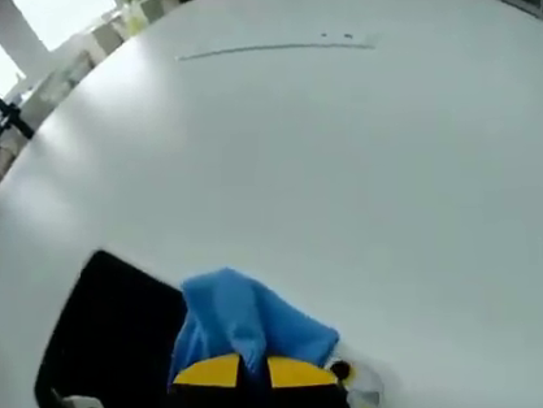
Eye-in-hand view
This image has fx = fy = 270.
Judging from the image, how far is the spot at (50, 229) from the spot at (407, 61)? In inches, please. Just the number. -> 17.5
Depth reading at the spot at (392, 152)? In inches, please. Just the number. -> 7.2
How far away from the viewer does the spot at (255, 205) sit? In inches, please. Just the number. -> 7.2
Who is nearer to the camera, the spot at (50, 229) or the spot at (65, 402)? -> spot at (65, 402)
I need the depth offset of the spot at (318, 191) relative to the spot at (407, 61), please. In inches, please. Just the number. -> -2.8
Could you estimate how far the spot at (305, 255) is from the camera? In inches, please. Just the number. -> 6.1
